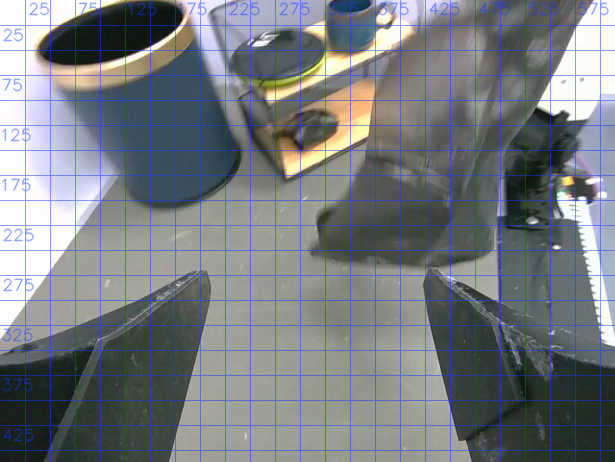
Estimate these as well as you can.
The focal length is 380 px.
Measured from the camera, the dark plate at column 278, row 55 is 57 centimeters away.
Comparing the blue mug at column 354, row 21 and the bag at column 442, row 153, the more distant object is the blue mug.
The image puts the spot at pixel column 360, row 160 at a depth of 69 centimeters.
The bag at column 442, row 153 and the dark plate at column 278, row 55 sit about 45 centimeters from each other.
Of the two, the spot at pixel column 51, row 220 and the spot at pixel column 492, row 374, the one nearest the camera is the spot at pixel column 492, row 374.
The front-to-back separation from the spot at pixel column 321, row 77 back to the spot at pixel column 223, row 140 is 9 centimeters.
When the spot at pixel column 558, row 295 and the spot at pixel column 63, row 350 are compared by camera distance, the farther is the spot at pixel column 558, row 295.
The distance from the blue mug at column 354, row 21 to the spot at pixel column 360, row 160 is 23 centimeters.
